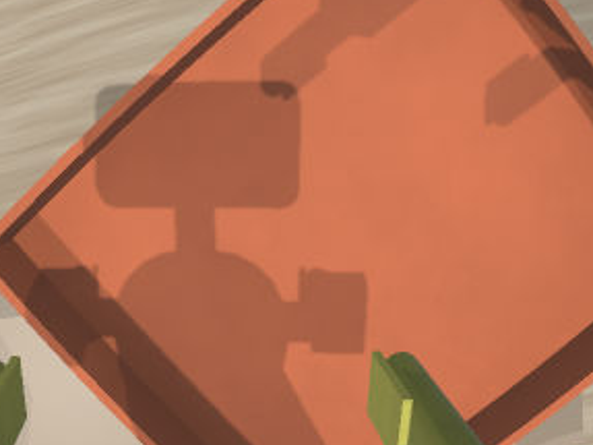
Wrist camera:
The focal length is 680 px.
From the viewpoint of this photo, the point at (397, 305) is 27.4cm away.
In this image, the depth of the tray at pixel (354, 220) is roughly 26.7cm.
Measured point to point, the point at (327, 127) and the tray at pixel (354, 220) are 3.8cm apart.
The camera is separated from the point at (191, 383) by 28.3cm.
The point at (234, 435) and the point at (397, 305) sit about 9.1cm from each other.
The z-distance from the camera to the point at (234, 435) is 28.7cm.
